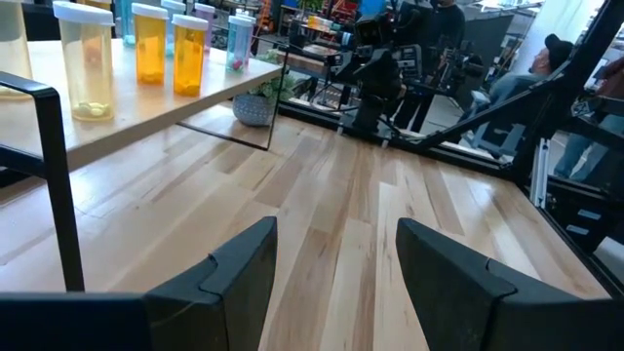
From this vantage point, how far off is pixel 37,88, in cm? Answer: 13.3 cm
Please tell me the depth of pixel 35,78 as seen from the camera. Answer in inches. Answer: 8.9 in
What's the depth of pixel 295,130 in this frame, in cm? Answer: 69.0 cm
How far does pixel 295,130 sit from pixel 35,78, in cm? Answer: 49.3 cm
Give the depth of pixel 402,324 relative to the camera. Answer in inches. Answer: 11.7 in
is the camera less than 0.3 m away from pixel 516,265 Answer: No
